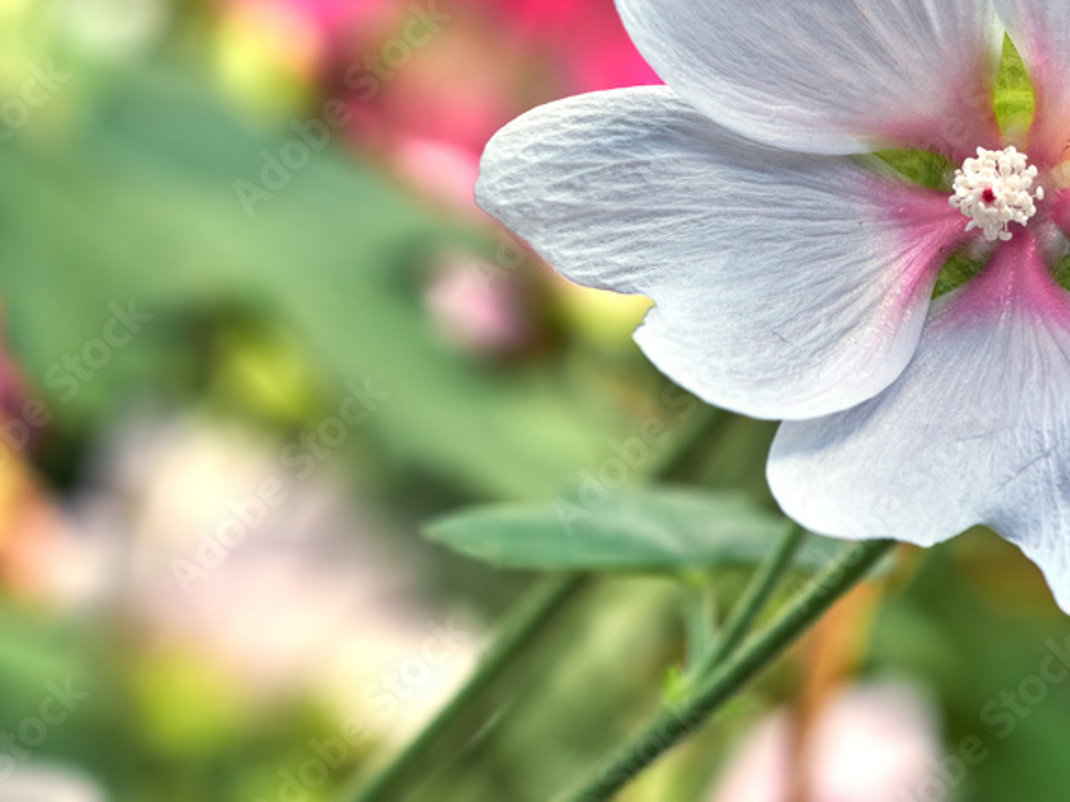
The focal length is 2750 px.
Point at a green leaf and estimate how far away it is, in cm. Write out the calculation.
Pixel: (624, 531)
Edge pixels: (423, 531), (836, 546)
Span in the image = √((836 - 423)² + (546 - 531)²) = 413 px
Real span ≈ 3.3 cm
Distance from the camera = focal length · real span / span in the image = 2750 · 3.3 / 413 = 22.0 cm
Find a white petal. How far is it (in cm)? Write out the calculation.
Pixel: (728, 248)
Edge pixels: (490, 144), (918, 330)
Span in the image = √((918 - 490)² + (330 - 144)²) = 467 px
Real span ≈ 3.4 cm
Distance from the camera = focal length · real span / span in the image = 2750 · 3.4 / 467 = 20.0 cm
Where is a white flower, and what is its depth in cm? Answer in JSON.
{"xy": [918, 69], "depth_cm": 21.1}
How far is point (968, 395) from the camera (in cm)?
19.9
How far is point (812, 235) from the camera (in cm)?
20.7
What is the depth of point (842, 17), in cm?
20.6
